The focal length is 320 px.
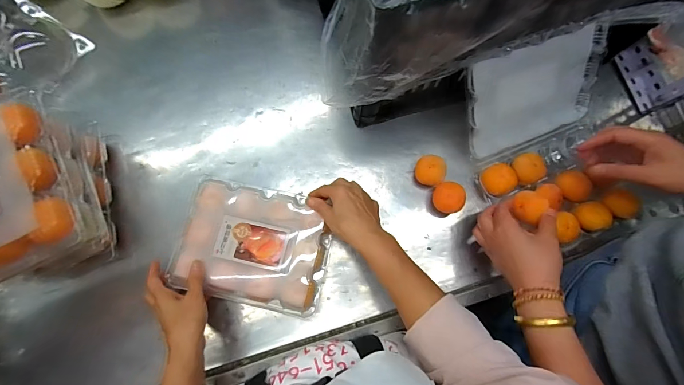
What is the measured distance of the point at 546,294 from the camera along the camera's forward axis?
0.36 metres

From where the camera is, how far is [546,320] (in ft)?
1.19

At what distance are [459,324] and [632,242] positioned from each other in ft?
0.79

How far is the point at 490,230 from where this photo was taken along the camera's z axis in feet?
1.46

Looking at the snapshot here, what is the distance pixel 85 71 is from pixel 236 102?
279 millimetres

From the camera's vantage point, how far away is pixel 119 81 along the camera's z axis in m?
0.57

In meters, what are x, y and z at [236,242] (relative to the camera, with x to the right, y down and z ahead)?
(-0.151, 0.072, 0.464)

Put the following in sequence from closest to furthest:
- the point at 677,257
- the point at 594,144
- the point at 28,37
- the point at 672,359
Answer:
the point at 672,359 → the point at 677,257 → the point at 594,144 → the point at 28,37

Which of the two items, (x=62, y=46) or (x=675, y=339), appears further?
(x=62, y=46)

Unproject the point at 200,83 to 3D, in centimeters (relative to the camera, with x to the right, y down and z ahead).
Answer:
(-24.7, -19.0, 56.8)

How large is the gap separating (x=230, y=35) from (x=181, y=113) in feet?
0.58

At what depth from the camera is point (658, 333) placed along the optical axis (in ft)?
1.05

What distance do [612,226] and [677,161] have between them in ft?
0.46

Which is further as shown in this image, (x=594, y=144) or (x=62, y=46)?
(x=62, y=46)

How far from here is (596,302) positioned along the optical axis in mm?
384

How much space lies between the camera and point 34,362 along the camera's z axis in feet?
1.57

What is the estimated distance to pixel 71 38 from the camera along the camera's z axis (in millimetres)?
562

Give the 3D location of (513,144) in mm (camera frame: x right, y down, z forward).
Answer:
(275, -78, 523)

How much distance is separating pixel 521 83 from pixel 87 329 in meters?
0.75

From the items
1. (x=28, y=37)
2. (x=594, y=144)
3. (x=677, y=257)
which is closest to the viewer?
(x=677, y=257)

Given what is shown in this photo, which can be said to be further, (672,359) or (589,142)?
(589,142)

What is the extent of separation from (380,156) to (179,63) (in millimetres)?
393

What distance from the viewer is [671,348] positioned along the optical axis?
309 mm
